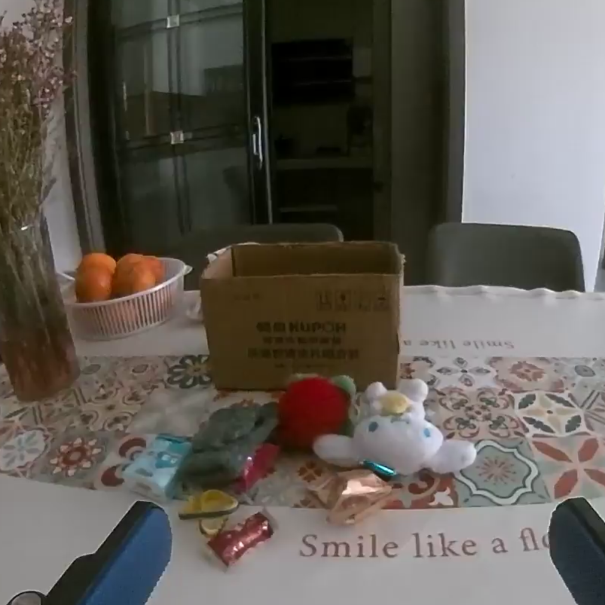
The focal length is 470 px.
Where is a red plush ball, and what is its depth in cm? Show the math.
Pixel: (312, 413)
Edges: (277, 411), (348, 415)
Size in pixels = sqrt((348 - 277)^2 + (415 - 411)^2) = 71 px
Actual size ≈ 7.0 cm
Depth = focal length * actual size / size in pixels = 470 * 7.0 / 71 = 46.3 cm
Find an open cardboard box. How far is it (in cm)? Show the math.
Pixel: (303, 322)
Edges: (202, 317), (400, 314)
Size in pixels = sqrt((400 - 202)^2 + (317 - 314)^2) = 198 px
Actual size ≈ 22.9 cm
Depth = focal length * actual size / size in pixels = 470 * 22.9 / 198 = 54.4 cm
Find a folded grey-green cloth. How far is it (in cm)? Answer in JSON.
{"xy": [227, 447], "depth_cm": 40.8}
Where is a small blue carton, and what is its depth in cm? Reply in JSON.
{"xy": [160, 465], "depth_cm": 41.0}
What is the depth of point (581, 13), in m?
1.19
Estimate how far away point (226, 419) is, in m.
0.46
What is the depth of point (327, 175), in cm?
178.0
